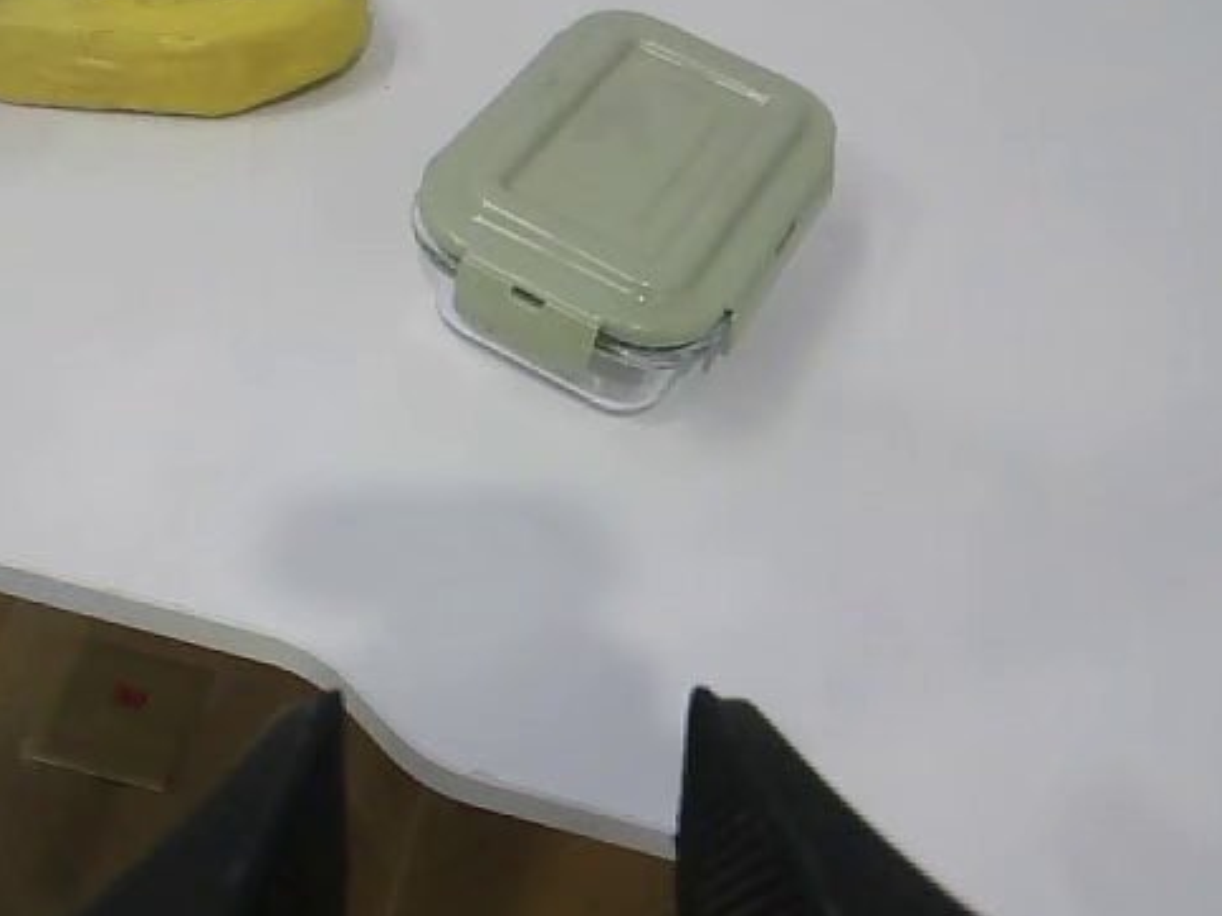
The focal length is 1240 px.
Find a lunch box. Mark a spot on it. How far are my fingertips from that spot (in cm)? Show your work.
Where the fingertips would meet: at (512, 786), depth ≈ 12.1 cm
Lunch box: at (626, 198), depth ≈ 38.3 cm
Forward = object depth - fingertip depth = 38.3 - 12.1 = 26.2 cm
Right of the fingertips ≈ 3.2 cm
Down from the fingertips ≈ -12.6 cm
Distance = sqrt(forward^2 + right^2 + down^2) = sqrt(26.2^2 + 3.2^2 + (-12.6)^2) = 29.2 cm
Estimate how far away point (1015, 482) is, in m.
0.423
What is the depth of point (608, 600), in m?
0.373
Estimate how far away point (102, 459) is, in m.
0.375
